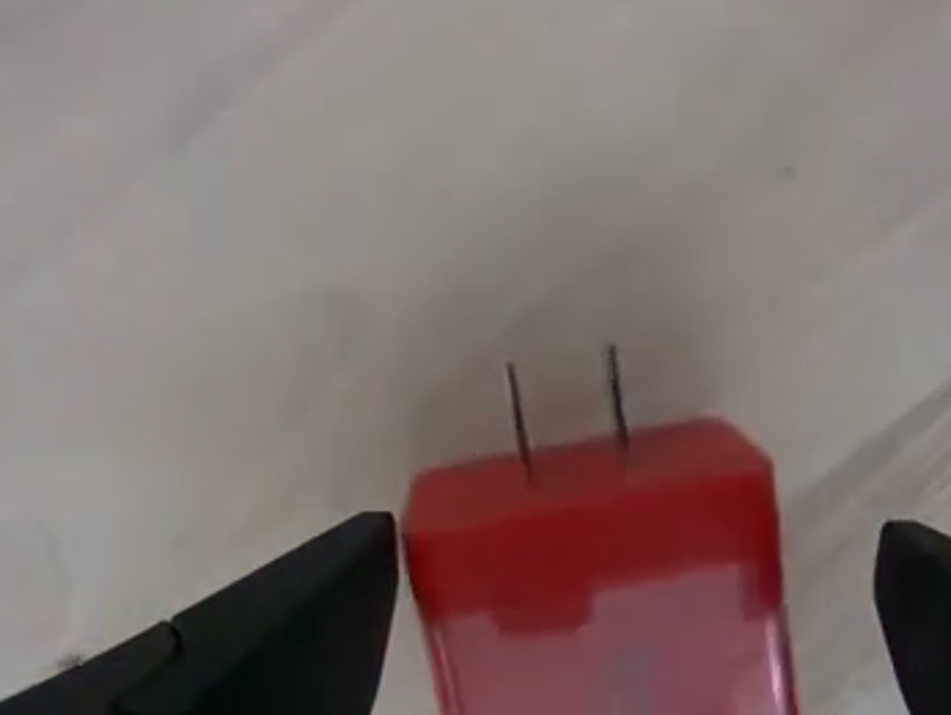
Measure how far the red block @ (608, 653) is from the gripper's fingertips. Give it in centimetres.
Estimated at 1.2 cm.
